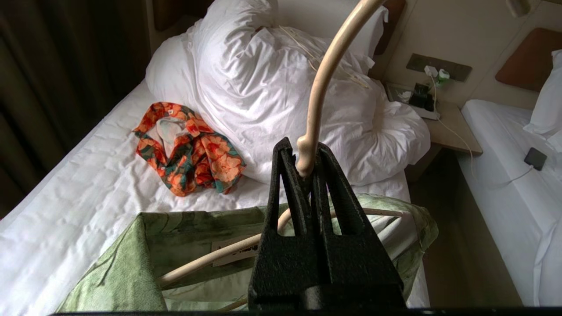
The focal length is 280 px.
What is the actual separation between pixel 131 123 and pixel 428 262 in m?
1.622

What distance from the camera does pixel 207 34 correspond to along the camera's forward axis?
95.9 cm

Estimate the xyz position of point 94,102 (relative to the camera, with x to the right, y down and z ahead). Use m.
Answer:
(-1.127, -0.346, 1.700)

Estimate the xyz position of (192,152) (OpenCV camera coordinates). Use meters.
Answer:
(-0.273, -0.020, 0.870)

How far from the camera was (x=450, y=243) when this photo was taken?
1.655m

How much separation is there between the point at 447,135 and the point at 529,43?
610mm

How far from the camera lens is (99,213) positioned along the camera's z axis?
0.791 meters

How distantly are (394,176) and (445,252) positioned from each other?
877 mm

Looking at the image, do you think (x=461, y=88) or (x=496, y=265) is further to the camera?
(x=461, y=88)

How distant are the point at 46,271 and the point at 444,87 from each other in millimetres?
1922

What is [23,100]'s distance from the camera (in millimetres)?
1229

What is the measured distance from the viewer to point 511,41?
1445 mm

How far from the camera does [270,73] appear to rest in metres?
0.886

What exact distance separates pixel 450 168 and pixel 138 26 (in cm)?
212.7

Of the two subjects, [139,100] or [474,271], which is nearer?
[139,100]

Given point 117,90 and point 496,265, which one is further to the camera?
point 117,90

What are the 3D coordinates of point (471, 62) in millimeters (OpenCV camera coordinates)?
(1042, -530, 1541)

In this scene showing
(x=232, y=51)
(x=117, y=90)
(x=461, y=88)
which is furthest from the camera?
(x=117, y=90)

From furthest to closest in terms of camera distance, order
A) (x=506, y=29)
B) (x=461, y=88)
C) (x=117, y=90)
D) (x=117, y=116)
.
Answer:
(x=117, y=90) → (x=461, y=88) → (x=506, y=29) → (x=117, y=116)

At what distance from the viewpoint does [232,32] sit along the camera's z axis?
88.7cm

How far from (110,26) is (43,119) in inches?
27.46

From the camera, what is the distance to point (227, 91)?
903 mm

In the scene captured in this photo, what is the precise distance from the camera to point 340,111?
932 mm
